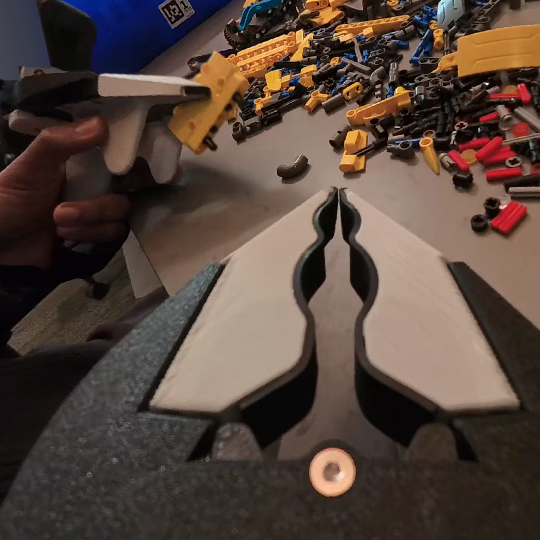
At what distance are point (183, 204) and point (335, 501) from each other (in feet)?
0.846

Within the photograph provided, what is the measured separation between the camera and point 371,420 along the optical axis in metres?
0.081

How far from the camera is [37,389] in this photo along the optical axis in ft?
0.857

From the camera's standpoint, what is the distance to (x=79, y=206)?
0.911 ft

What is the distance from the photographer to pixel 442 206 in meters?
0.176

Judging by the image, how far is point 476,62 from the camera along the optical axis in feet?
0.648

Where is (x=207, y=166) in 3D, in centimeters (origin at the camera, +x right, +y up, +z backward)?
(-4.4, 8.3, -30.4)

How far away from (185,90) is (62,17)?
0.150 metres

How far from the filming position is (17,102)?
0.267m

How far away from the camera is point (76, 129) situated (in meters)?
0.253

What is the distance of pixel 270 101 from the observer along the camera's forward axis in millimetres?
299

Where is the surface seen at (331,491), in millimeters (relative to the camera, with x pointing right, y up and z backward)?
(9, -29, -54)

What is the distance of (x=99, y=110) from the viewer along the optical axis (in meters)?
0.257

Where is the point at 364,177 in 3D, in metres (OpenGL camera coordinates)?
(0.057, 0.055, -0.214)
